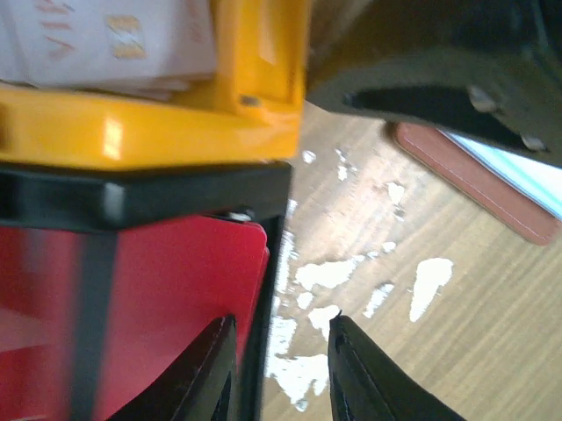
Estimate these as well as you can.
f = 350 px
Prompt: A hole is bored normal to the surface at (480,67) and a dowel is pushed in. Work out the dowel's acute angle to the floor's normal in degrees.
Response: 87

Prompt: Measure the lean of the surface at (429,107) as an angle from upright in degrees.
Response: 41

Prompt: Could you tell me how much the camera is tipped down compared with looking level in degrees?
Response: 72

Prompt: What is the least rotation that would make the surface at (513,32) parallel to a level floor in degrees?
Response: 66

